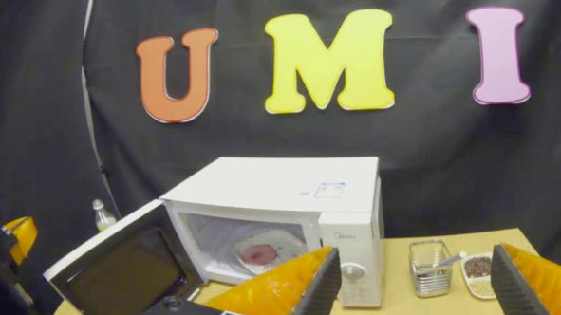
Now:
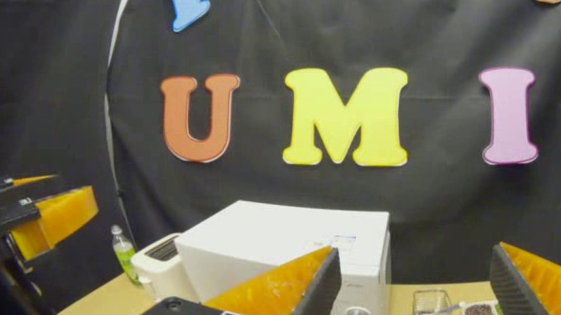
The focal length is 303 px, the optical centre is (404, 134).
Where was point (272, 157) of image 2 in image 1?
[254, 108]
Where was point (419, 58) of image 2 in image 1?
out of view
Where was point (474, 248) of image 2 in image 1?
[469, 194]
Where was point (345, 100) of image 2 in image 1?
[327, 43]
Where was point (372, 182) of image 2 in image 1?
[359, 127]
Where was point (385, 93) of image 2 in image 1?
[370, 34]
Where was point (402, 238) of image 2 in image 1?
[394, 184]
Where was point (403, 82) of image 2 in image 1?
[388, 22]
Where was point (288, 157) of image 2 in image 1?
[270, 106]
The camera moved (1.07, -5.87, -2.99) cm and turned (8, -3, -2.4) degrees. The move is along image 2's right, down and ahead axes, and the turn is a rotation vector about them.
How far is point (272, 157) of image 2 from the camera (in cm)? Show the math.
Match in image 1: (254, 108)
Lens distortion: too large to triangulate
Depth ~ 79.7 cm
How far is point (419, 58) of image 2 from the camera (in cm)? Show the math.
Match in image 1: out of view, so can't triangulate
Depth ~ 80.2 cm
